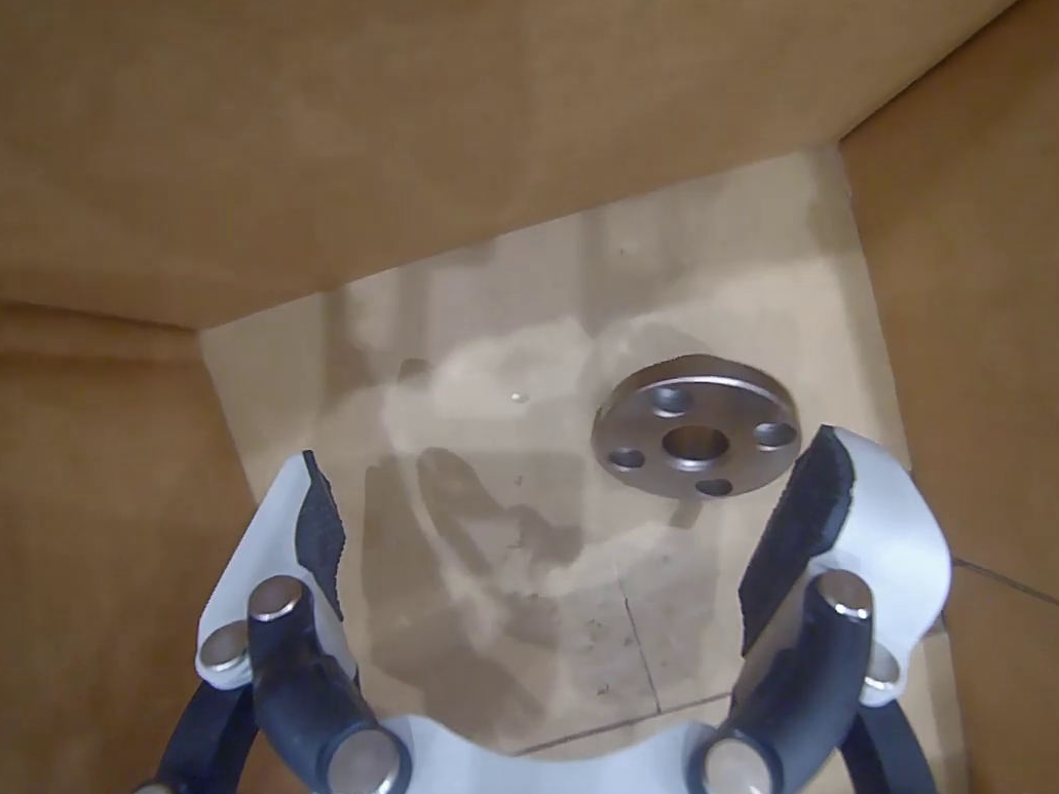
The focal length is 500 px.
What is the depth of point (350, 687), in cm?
6.9
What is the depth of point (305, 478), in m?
0.106
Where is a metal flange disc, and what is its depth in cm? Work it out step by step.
Pixel: (694, 439)
Edge pixels: (594, 426), (798, 426)
Size in pixels = 798 - 594 = 204 px
Real size: about 5.6 cm
Distance = focal length * real size / size in pixels = 500 * 5.6 / 204 = 13.7 cm
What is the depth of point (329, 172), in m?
0.101
